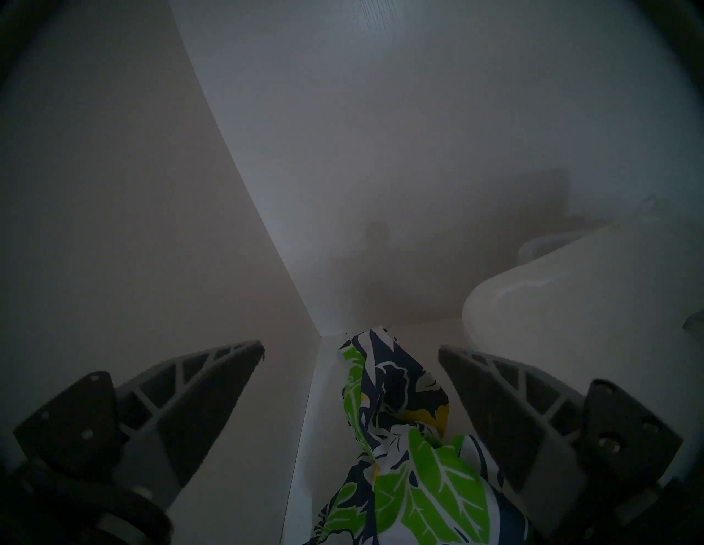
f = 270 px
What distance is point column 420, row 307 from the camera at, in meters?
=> 0.52
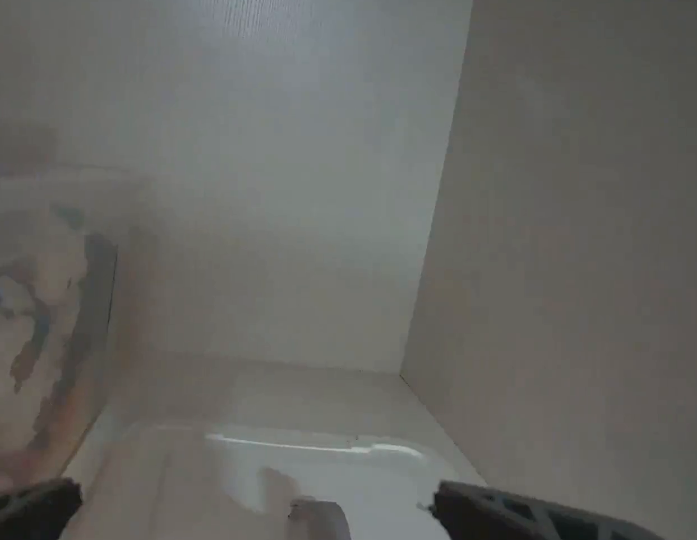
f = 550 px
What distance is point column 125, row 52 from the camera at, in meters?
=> 0.62
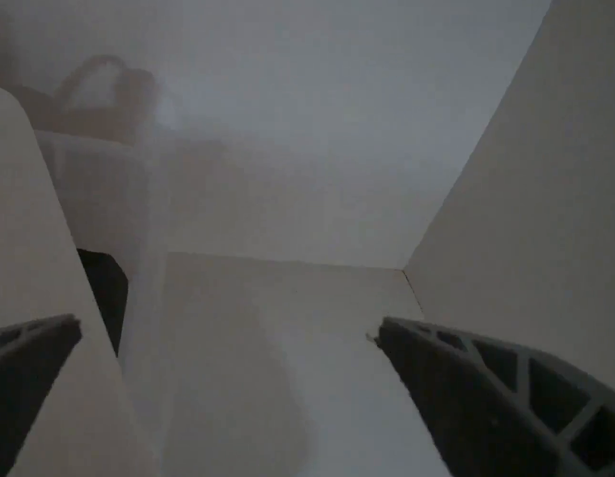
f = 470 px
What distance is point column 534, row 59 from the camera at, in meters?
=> 0.45
